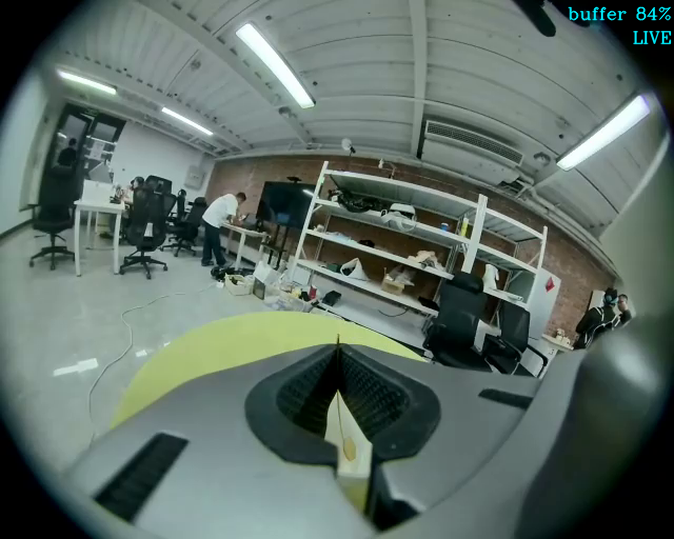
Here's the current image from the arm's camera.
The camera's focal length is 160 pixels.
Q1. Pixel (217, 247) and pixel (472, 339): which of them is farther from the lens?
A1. pixel (217, 247)

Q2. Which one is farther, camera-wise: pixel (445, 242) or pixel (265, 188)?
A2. pixel (265, 188)

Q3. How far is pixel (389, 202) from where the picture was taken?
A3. approx. 2.50 metres

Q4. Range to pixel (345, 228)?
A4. approx. 2.77 metres

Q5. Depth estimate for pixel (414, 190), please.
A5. approx. 1.81 metres

